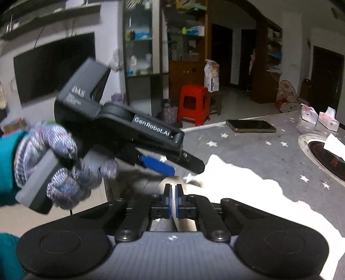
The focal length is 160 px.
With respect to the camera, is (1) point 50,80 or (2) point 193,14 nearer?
(1) point 50,80

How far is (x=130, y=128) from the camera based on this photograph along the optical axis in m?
0.142

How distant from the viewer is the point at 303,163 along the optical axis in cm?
29.5

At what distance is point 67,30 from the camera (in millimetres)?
1140

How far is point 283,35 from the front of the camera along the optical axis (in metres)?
2.550

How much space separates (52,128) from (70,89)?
45mm

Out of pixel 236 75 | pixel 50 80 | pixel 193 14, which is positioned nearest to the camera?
pixel 50 80

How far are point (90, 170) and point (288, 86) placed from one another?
4.447 metres

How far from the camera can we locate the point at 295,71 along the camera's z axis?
2.731 m

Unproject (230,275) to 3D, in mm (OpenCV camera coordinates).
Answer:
(17, 38, 34)

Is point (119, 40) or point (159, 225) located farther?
point (119, 40)

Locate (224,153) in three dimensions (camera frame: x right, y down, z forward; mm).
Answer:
(115, 9, 338)

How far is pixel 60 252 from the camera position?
1.32 inches

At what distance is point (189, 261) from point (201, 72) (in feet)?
8.119

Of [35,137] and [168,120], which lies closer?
[35,137]

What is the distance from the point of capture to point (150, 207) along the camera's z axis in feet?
0.288

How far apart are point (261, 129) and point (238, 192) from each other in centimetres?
28.8

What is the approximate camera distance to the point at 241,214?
0.232 feet

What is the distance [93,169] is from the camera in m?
0.148

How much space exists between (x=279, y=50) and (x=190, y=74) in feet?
9.631

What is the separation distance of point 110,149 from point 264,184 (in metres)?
0.249

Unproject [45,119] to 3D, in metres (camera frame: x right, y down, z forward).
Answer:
(-1.597, -0.367, 1.522)

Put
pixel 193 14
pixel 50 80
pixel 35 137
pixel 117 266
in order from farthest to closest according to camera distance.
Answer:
pixel 193 14, pixel 50 80, pixel 35 137, pixel 117 266
